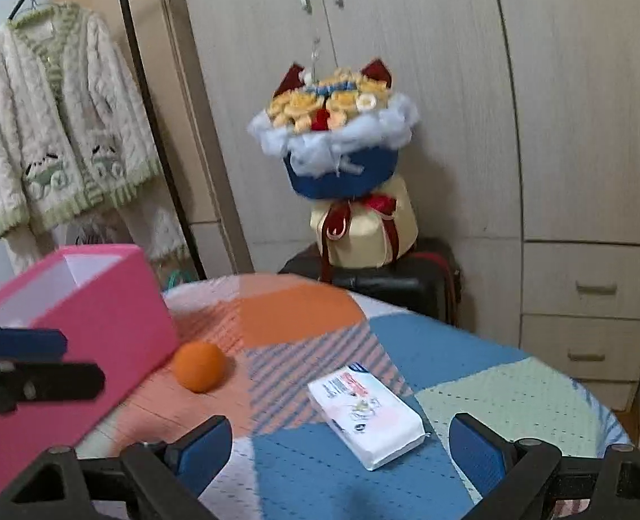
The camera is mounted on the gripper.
proximity winner point (251, 358) vs point (587, 436): point (587, 436)
3D dist point (587, 436) to point (355, 44): 815 millimetres
point (127, 70) distance from viewpoint: 1062 millimetres
farther from viewpoint point (327, 47) vs point (89, 444): point (327, 47)
point (355, 44) to point (373, 179) depth separation: 109 millimetres
